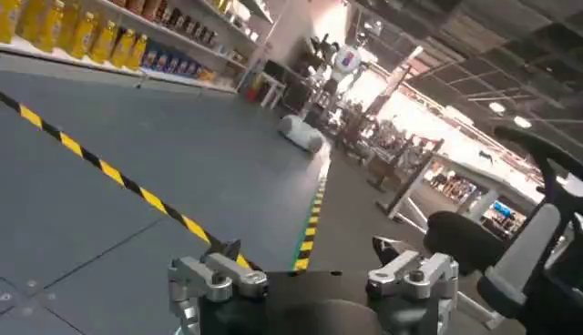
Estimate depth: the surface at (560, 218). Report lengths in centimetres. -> Roughly 53.4 cm from the viewpoint.
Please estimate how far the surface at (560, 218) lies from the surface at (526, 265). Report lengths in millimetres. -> 105 mm or so.
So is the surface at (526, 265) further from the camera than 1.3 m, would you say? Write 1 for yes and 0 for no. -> 0
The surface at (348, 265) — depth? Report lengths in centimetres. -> Its depth is about 143.9 cm.
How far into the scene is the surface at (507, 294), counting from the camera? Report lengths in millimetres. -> The depth is 538 mm.
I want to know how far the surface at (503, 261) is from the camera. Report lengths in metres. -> About 0.569 m.
